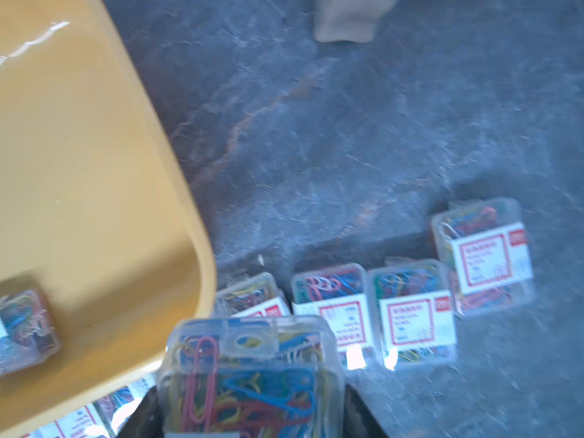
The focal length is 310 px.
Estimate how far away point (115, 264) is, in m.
0.244
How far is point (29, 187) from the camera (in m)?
0.241
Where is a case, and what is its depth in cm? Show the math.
Location: (249, 374)
Opposite edges: (161, 406), (342, 409)
Size in the image = √((342 - 161)² + (409 - 406)²) = 181 px
Physical size ≈ 4.1 cm
Distance = focal length × physical size / size in the image = 310 × 4.1 / 181 = 7.0 cm
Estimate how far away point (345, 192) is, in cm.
23.3
